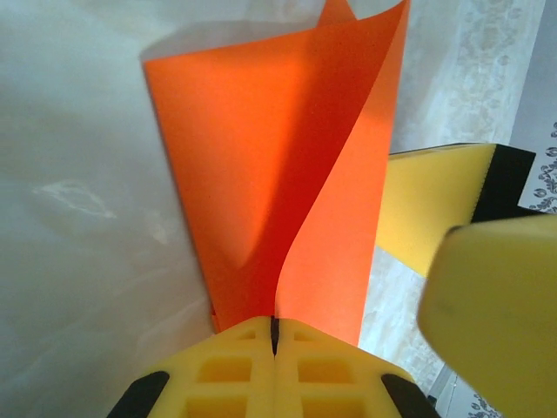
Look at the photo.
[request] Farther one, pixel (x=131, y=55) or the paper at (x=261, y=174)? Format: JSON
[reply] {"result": "paper at (x=261, y=174)"}
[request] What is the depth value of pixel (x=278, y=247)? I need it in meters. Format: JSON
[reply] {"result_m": 0.095}
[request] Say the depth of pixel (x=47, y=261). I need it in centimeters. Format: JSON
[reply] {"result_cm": 5.9}
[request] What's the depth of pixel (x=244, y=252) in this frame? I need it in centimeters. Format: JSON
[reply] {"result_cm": 9.0}
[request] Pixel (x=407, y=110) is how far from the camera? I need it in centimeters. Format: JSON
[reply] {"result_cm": 16.1}
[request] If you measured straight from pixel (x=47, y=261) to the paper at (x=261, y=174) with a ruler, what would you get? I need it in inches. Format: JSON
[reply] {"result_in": 2.0}
